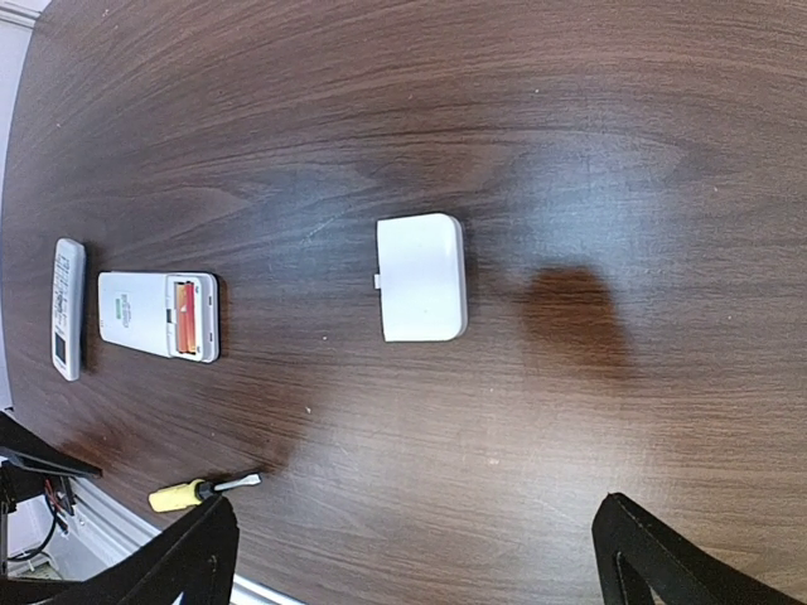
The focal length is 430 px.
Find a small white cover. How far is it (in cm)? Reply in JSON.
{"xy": [423, 279], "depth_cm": 18.3}
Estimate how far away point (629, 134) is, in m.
0.154
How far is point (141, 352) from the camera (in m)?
0.284
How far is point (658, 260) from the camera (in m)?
0.154
